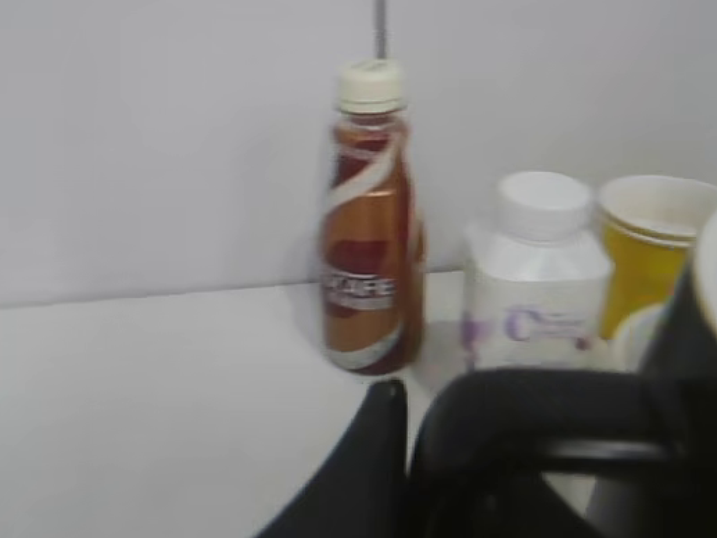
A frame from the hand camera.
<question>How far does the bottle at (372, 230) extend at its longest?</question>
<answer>around 160 millimetres</answer>
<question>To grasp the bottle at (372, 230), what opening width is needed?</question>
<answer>around 47 millimetres</answer>
